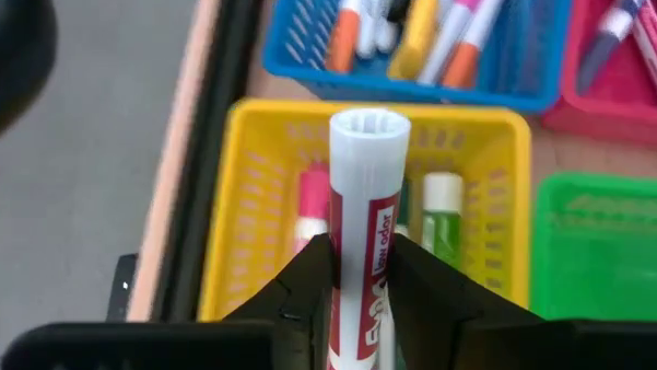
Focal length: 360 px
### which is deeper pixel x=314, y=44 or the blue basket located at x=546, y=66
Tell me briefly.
Pixel x=314, y=44, I'd say.

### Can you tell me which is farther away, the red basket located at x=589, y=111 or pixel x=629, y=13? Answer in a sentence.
Pixel x=629, y=13 sits farther back.

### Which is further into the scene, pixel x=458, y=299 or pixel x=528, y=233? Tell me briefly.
Pixel x=528, y=233, I'd say.

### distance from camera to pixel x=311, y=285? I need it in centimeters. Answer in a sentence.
That's 7.1 cm.

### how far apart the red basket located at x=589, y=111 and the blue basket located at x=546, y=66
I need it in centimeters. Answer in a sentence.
I'd say 2.2 cm.

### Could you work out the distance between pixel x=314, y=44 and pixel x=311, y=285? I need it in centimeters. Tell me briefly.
Around 14.7 cm, point to point.

